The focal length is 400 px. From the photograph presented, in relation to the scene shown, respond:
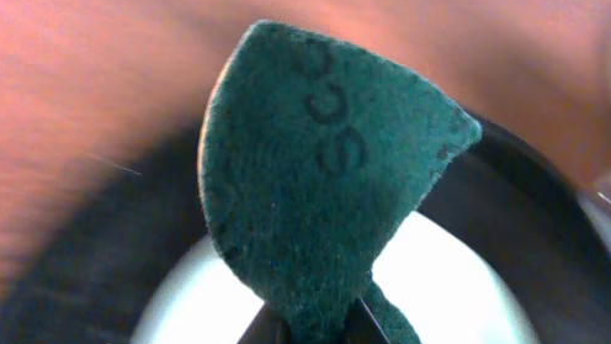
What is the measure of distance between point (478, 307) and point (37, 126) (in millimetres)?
252

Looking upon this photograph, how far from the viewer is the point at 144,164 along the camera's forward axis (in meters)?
0.20

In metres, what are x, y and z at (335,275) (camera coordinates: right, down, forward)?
(0.006, 0.020, 0.078)

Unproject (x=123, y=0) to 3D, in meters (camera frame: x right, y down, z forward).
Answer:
(-0.104, -0.098, 0.229)

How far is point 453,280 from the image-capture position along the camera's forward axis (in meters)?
0.22

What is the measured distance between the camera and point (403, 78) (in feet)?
0.27

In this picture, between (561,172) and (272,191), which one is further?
(561,172)

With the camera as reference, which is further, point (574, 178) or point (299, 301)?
point (574, 178)

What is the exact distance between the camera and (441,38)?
275 millimetres

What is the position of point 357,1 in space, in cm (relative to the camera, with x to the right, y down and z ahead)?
(3.5, -11.5, 26.7)

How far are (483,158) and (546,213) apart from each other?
0.05 metres

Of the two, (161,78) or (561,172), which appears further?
(561,172)

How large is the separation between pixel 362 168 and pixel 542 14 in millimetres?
312

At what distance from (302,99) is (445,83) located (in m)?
0.21

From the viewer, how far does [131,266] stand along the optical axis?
0.614 ft

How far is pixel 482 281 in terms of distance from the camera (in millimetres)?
227

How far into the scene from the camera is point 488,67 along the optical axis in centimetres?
27.8

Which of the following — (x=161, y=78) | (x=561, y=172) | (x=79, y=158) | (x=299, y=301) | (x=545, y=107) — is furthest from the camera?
(x=545, y=107)

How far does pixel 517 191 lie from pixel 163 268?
0.21m

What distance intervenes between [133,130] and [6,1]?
9.7 cm

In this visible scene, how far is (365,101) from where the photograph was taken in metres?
0.08

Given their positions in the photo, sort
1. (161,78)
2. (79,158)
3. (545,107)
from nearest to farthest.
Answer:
1. (79,158)
2. (161,78)
3. (545,107)

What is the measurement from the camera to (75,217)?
0.19 metres
